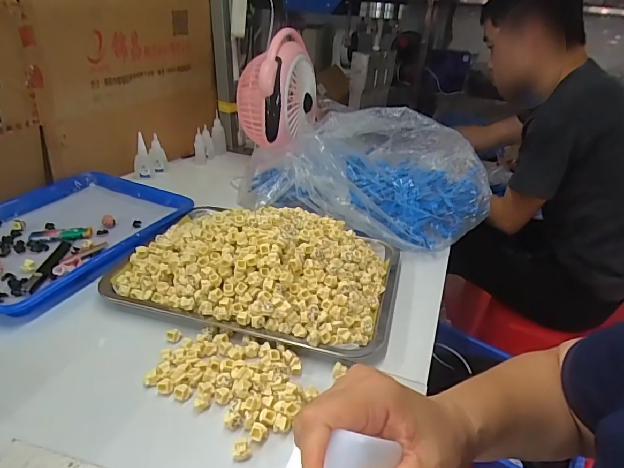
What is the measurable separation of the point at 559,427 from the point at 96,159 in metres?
0.797

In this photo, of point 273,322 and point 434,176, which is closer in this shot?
point 273,322

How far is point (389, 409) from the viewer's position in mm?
220

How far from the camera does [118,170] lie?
0.829 m

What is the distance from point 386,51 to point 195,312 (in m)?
1.041

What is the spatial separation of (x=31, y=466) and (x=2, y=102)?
0.524m

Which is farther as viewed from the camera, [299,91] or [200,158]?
[200,158]

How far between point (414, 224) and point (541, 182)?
387 mm

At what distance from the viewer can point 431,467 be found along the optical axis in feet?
0.690

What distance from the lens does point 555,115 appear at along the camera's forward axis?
0.827 m

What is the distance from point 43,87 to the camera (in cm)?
67.6

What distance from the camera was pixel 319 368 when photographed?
46.0 cm

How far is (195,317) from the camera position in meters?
0.487

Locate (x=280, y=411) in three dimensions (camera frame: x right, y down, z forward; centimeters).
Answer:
(-2.9, 16.2, 39.2)

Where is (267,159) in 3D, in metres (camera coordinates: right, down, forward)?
(-0.076, -0.128, 0.740)

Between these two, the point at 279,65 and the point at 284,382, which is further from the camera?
the point at 279,65

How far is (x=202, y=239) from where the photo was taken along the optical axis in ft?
1.797

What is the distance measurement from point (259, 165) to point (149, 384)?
421mm

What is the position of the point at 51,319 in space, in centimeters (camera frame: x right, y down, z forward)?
(-29.6, 9.8, 48.8)

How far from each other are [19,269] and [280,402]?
391 mm

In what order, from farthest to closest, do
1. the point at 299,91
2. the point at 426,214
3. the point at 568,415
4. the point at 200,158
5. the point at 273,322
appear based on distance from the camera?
1. the point at 200,158
2. the point at 299,91
3. the point at 426,214
4. the point at 273,322
5. the point at 568,415

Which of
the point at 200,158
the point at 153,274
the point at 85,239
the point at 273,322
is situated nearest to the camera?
the point at 273,322

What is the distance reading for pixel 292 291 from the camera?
0.494 meters
